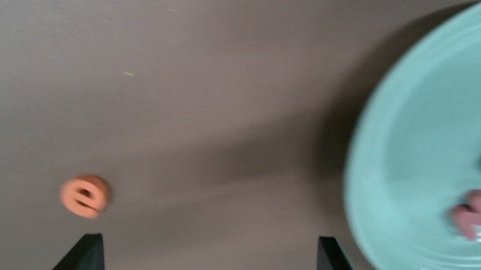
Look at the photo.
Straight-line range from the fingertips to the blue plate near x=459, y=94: 16 cm.
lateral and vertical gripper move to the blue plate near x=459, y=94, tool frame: 14 cm to the right / 6 cm up.
